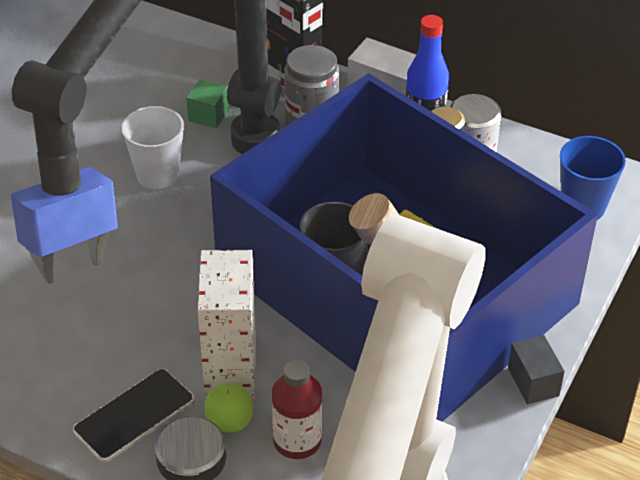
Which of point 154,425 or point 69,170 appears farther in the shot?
point 154,425

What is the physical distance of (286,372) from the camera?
1.616 m

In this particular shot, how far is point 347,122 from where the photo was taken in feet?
6.423

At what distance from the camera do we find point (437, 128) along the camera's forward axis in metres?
1.885

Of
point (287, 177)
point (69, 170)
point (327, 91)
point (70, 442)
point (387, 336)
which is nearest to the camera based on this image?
point (387, 336)

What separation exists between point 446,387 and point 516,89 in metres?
0.817

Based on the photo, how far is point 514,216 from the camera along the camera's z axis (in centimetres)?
186.2

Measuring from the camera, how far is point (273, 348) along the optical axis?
181.9 cm

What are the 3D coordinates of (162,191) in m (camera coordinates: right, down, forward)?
(-0.230, -0.071, 2.026)

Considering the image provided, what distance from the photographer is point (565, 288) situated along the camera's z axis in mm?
1808

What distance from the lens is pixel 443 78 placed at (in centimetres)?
198.5

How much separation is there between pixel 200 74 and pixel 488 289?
0.627 metres

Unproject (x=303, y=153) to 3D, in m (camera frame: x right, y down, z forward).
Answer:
(-0.023, -0.120, 1.916)

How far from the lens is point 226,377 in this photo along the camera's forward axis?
172.7 cm

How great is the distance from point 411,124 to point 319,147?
13.2cm

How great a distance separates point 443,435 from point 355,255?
357 mm
